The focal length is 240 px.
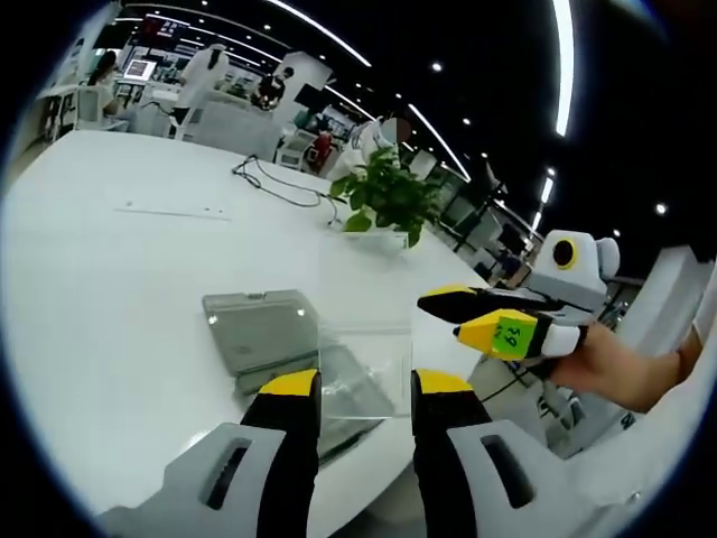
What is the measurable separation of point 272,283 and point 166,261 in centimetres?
19.5

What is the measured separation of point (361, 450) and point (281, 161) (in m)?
2.940

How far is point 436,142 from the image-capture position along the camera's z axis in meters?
4.937

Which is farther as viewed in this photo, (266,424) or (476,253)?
(476,253)

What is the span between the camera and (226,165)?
0.705 metres

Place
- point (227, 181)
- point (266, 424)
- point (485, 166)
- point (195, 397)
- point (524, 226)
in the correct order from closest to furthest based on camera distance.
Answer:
point (266, 424), point (195, 397), point (227, 181), point (485, 166), point (524, 226)

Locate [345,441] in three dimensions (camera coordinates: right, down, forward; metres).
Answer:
(-0.019, 0.176, 0.192)

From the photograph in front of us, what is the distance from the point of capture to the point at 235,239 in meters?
0.427

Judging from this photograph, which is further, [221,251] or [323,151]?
[323,151]

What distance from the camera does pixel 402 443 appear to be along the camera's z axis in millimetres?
261

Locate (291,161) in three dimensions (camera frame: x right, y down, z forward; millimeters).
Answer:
(-911, -1328, 2681)

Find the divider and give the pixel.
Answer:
(365, 359)

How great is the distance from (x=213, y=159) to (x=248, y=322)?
747 mm

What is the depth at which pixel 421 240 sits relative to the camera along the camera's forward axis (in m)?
1.408

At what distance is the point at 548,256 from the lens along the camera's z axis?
0.167 m

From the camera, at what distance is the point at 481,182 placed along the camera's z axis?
1.881 m

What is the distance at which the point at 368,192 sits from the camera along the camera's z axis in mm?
666

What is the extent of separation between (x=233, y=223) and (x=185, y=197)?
149 mm
